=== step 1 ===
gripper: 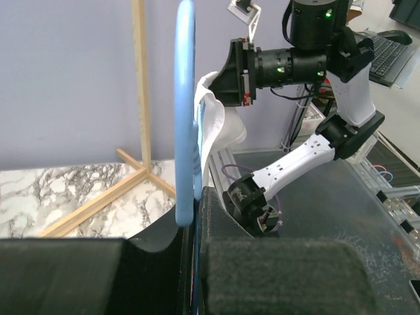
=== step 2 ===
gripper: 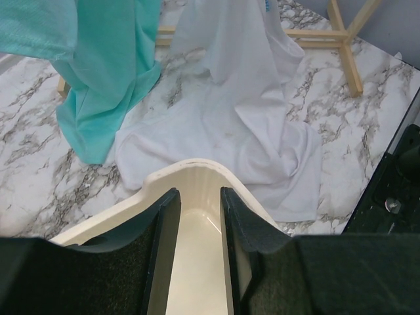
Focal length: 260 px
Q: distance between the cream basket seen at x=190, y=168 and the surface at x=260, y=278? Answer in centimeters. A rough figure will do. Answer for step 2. Close to 21 cm.
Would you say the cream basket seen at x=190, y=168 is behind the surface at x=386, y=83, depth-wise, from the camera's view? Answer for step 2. no
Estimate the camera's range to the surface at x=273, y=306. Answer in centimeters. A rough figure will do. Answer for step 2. The depth is 4 cm.
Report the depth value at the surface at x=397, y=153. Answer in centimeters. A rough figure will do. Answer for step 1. The depth is 232 cm.
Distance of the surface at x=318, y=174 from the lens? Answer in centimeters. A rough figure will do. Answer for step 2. It's roughly 47 cm from the lens.
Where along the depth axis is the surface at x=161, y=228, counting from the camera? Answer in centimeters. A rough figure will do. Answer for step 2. It's 9 cm away.
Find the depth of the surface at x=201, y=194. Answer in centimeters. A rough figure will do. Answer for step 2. That's 34 cm.
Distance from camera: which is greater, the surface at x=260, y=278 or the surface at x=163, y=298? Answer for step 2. Farther: the surface at x=163, y=298
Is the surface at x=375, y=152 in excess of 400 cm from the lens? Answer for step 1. no
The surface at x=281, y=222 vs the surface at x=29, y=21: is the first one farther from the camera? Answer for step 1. yes
